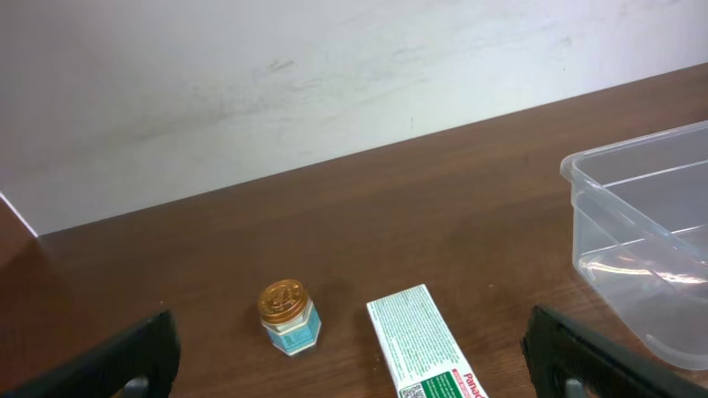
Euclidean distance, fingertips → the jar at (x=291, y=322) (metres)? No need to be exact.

0.20

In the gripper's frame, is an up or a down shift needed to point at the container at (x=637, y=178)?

down

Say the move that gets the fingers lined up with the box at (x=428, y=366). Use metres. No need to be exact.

0.05 right, 0.12 down

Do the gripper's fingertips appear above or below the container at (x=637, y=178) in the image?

below

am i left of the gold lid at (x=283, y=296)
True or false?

false

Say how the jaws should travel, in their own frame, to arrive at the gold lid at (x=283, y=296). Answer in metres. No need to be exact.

0.06 left, 0.12 down, 0.15 forward

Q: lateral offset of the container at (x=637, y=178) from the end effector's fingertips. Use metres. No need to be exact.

0.22 right

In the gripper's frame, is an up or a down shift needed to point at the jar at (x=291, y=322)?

down

